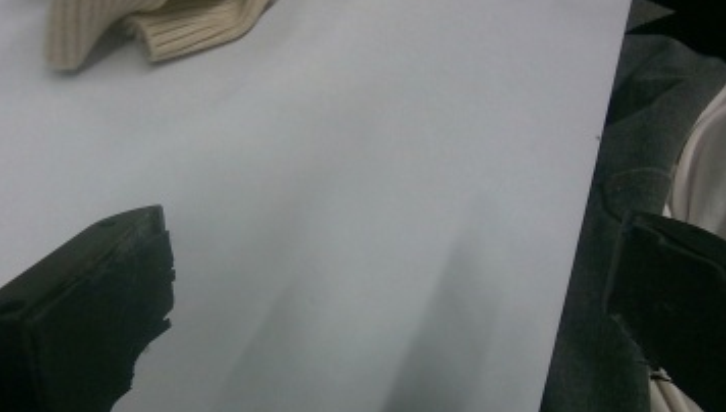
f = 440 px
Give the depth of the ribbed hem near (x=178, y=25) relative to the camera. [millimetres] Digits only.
164
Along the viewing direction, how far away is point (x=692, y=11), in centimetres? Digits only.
32
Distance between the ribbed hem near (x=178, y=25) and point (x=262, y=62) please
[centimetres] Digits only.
3
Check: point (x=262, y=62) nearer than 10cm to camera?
no
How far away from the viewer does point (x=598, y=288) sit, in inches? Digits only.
7
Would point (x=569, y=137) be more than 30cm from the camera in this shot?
no
